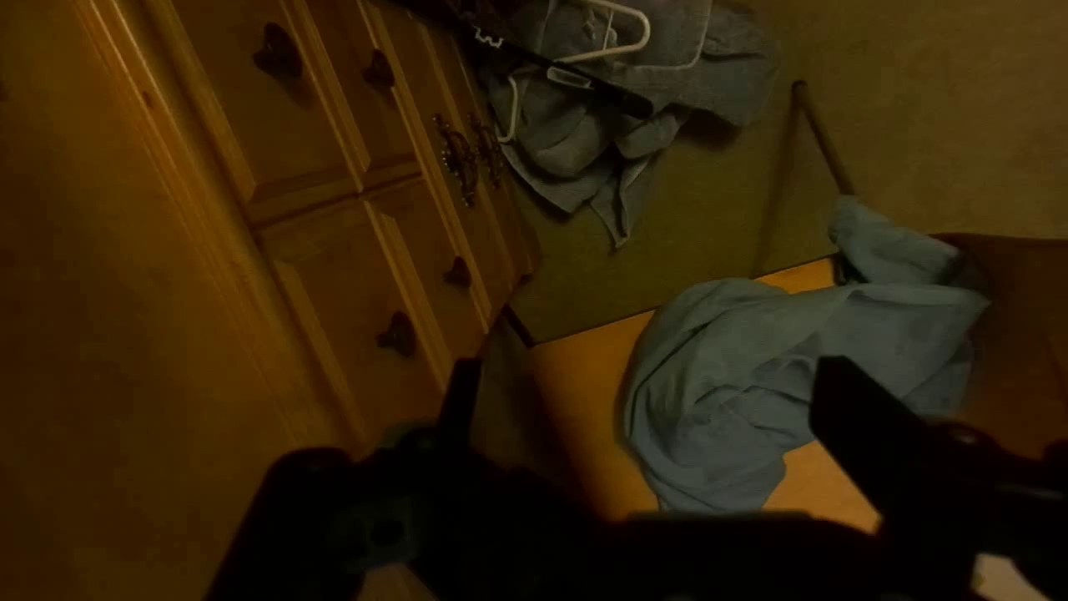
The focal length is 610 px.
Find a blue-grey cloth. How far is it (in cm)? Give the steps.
Pixel: (735, 393)
Endpoints: (634, 459), (957, 272)
Size in pixels = √((957 - 634)² + (459 - 272)²) = 373 px
Physical size ≈ 34.1 cm
Distance from the camera = focal length × physical size / size in pixels = 610 × 34.1 / 373 = 55.8 cm
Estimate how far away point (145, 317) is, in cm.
30.1
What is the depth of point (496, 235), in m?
0.73
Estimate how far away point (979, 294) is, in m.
0.52
